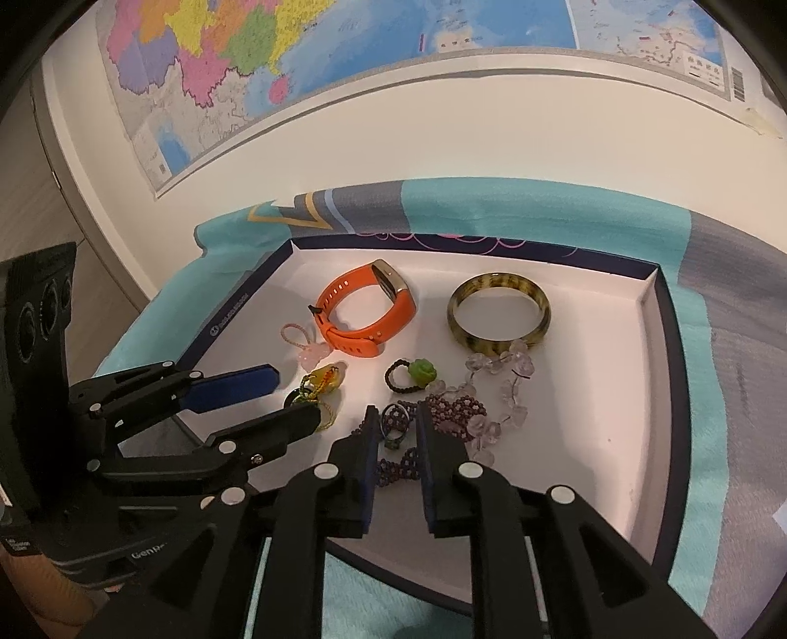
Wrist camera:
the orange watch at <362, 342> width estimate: 6 cm
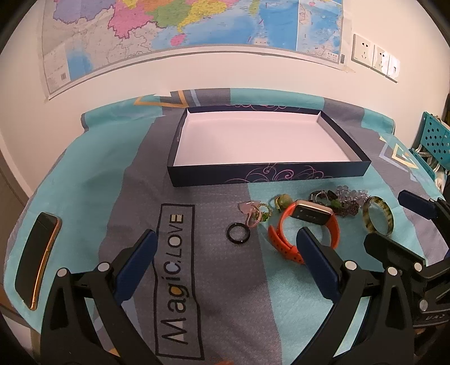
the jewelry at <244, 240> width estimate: 2 cm
